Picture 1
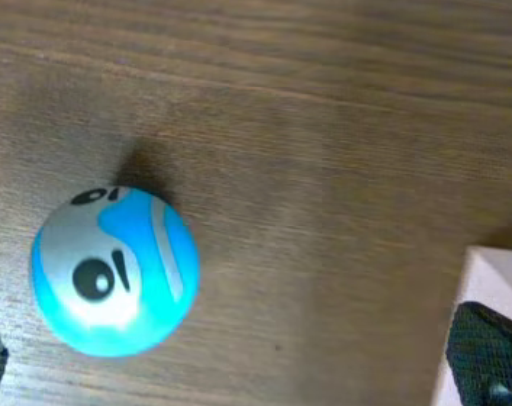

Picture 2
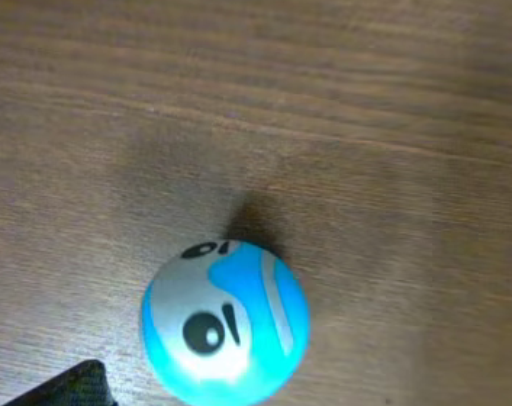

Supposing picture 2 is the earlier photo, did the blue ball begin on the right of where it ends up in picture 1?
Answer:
yes
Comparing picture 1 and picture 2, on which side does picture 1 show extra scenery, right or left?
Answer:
right
